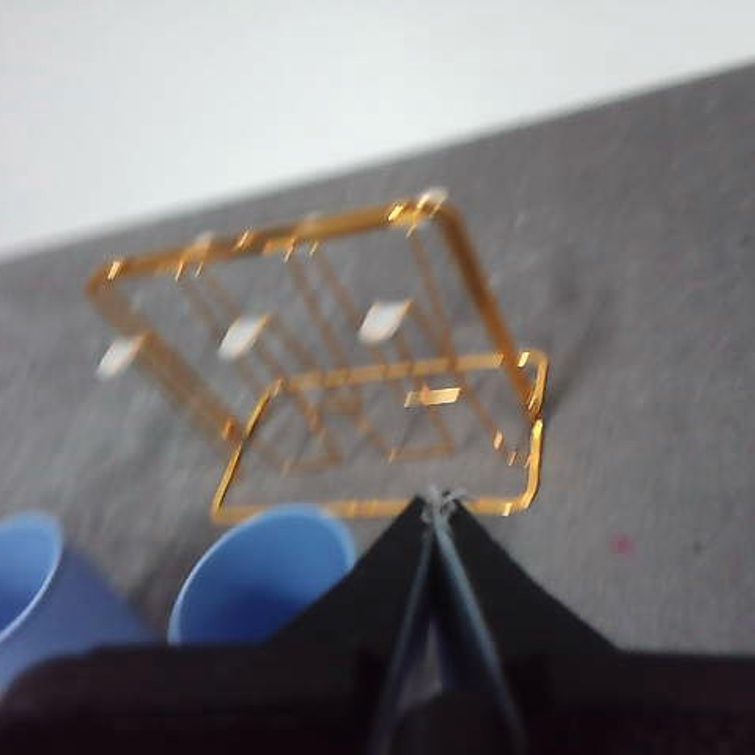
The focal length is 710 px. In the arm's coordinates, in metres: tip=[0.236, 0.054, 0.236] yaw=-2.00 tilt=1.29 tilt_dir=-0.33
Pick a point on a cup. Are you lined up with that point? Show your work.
Cup: pixel (8, 601)
Where the gripper would land if lowered straight down: below the image
Offset right in the image ~ -0.298 m
Offset up in the image ~ 0.140 m
Image right, in the arm's axes = (cos(yaw), sin(yaw)) = (cos(-2.00), sin(-2.00)) = (-0.416, -0.909)
Image up, in the arm's axes = (-sin(yaw), cos(yaw)) = (0.909, -0.416)
Move = offset right * image right + offset up * image up = -0.298 * (-0.416, -0.909) + 0.140 * (0.909, -0.416) = (0.251, 0.213) m
Target = tip + move = (0.236, 0.054) + (0.251, 0.213) = (0.487, 0.267) m
Distance to move = sqrt(0.251**2 + 0.213**2) = 0.329 m
Lined up (within 0.02 m)? 0.329 >= 0.02, so no
